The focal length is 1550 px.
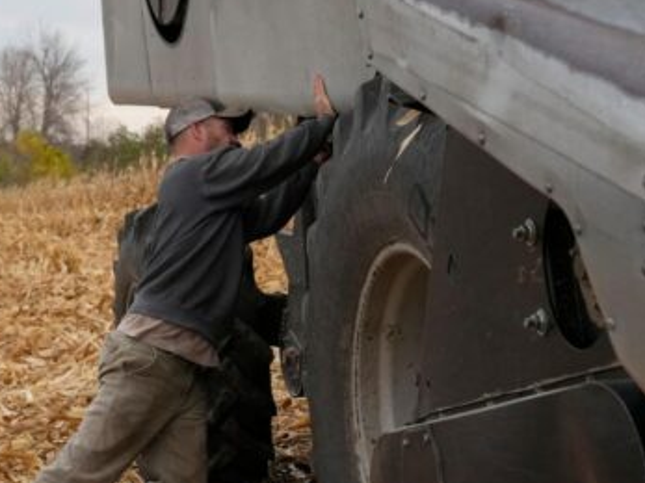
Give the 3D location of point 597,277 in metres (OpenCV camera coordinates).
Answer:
(0.40, 0.05, 2.28)

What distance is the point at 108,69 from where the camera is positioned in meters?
7.27

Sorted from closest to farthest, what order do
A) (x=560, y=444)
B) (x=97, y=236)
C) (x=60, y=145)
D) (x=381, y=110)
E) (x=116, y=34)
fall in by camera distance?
(x=560, y=444)
(x=381, y=110)
(x=116, y=34)
(x=97, y=236)
(x=60, y=145)

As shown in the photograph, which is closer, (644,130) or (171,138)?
(644,130)

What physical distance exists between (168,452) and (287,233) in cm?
84

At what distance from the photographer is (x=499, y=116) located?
2508mm

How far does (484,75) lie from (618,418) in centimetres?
59

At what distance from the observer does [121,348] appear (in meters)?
4.84

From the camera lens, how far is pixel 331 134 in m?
4.37

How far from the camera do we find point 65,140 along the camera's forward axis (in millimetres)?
54485

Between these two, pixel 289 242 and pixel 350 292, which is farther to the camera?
pixel 289 242

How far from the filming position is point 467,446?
2917mm

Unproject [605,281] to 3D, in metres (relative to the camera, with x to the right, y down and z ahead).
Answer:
(0.41, 0.06, 2.27)

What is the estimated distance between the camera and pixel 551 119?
238 cm

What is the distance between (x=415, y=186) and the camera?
3392 mm

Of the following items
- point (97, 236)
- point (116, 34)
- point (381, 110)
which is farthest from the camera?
point (97, 236)

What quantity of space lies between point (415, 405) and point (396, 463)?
1.01 ft

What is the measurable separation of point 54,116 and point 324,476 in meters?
52.2

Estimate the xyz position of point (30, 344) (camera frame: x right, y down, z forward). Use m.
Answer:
(-1.80, 0.64, 9.45)

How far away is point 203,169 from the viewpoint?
4.75 meters

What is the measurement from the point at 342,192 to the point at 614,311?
1.60 metres

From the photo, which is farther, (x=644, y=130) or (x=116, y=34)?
(x=116, y=34)

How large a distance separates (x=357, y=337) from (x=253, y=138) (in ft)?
42.9
